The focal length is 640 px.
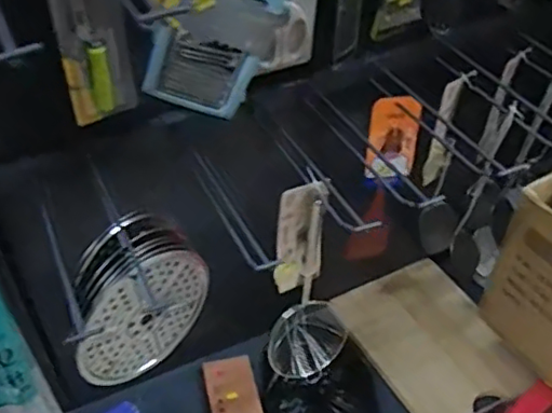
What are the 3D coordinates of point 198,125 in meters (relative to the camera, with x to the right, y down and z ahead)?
(-0.122, -0.124, 0.999)

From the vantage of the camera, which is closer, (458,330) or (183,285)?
(183,285)

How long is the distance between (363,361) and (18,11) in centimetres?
97.6

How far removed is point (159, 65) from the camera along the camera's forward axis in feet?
2.693

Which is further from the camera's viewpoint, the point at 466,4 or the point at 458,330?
the point at 458,330

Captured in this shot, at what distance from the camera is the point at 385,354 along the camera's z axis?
1.433 m

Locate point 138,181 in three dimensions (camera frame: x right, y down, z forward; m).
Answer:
(-0.228, -0.040, 1.053)

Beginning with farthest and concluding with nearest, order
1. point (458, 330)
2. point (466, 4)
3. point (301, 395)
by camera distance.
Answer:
point (458, 330) → point (301, 395) → point (466, 4)

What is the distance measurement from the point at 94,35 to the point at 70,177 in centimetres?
27.6

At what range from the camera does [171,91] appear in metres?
0.861

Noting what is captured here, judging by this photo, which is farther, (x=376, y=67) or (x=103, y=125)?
(x=376, y=67)

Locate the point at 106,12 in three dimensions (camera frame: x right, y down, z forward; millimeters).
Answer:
(-210, -239, 795)

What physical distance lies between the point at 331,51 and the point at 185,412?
31.38 inches

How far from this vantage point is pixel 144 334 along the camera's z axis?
2.826 ft

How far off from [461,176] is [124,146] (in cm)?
63.8

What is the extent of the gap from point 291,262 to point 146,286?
0.849 ft

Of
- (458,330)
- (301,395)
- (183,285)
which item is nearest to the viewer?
(183,285)

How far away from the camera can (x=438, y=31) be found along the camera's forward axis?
3.515 feet

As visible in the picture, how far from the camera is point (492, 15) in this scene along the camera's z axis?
1073 mm

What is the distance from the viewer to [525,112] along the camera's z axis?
1.149 meters

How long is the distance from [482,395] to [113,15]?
1.052 meters

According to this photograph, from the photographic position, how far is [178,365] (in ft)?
4.666

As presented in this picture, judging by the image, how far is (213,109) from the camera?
2.900 ft
